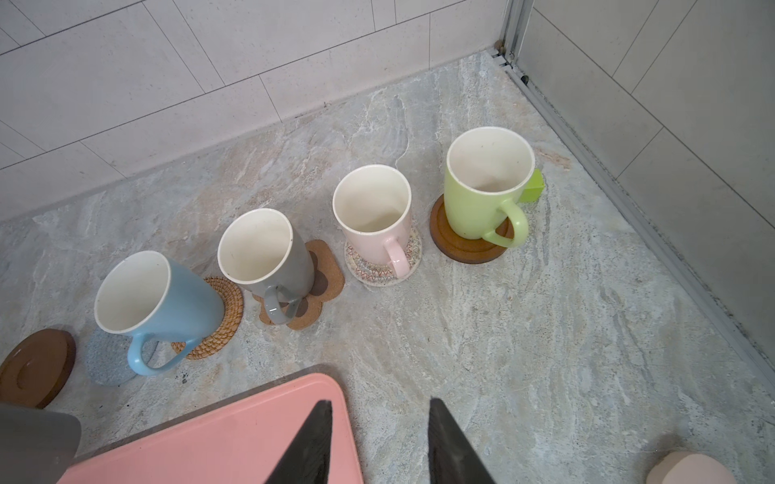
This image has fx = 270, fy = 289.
In reality, the green mug seen at 491,157 is 7.4 centimetres wide.
In camera coordinates, the green mug seen at 491,157 has a depth of 30.7 centimetres.
